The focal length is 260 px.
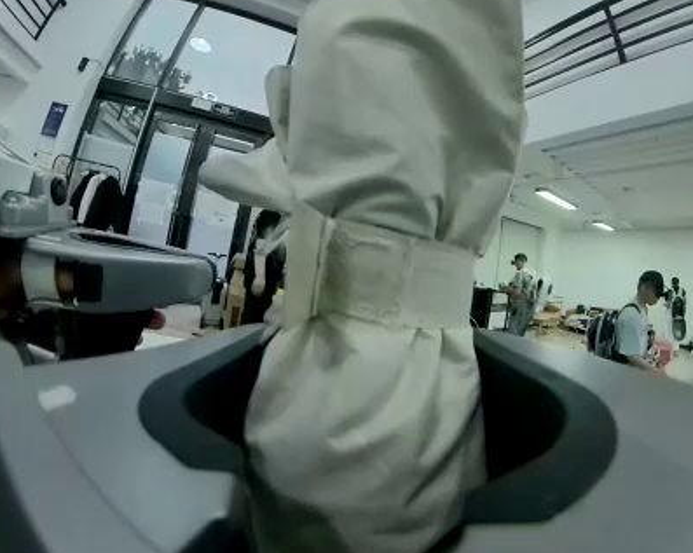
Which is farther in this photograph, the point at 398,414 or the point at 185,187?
the point at 185,187

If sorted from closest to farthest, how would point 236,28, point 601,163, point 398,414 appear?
point 398,414
point 601,163
point 236,28

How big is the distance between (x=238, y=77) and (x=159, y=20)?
1569 mm

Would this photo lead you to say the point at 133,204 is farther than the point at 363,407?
Yes

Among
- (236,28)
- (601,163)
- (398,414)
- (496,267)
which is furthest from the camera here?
(496,267)

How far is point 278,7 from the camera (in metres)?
2.34

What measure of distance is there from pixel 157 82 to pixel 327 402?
4.15 meters

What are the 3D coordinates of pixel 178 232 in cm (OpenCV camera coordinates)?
(-209.2, -44.3, 303.2)

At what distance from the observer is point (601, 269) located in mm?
3740

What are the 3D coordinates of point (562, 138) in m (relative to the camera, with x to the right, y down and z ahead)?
(1.725, -0.997, 1.485)

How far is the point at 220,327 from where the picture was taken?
2683 mm

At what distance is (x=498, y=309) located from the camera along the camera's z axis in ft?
13.07

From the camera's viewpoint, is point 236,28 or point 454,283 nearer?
point 454,283

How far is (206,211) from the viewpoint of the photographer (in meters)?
3.09

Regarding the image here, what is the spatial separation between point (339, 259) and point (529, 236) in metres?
5.74

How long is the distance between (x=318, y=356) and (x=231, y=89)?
3.90 meters

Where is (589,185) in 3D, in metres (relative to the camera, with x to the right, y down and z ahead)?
(3.066, -0.959, 2.401)

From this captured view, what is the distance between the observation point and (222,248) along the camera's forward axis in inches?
127.52

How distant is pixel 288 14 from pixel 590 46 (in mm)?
3674

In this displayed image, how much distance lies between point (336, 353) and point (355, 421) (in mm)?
23

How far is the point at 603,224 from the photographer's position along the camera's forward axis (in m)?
3.46

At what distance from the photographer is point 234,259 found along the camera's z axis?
9.890 feet

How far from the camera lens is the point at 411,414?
0.269 ft
